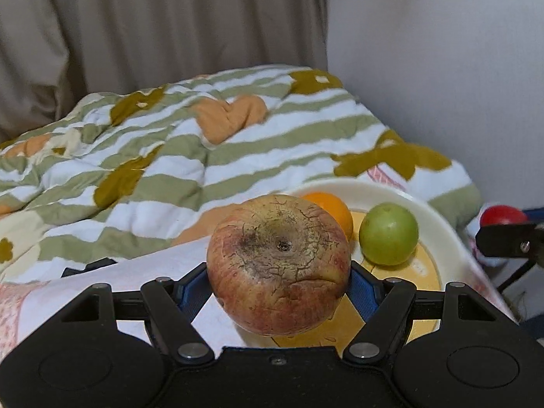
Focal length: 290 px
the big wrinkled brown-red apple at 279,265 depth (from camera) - 11.4 cm
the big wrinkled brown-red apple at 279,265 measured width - 6.2 cm
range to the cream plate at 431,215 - 24.4 cm
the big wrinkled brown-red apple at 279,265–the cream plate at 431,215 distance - 19.3 cm
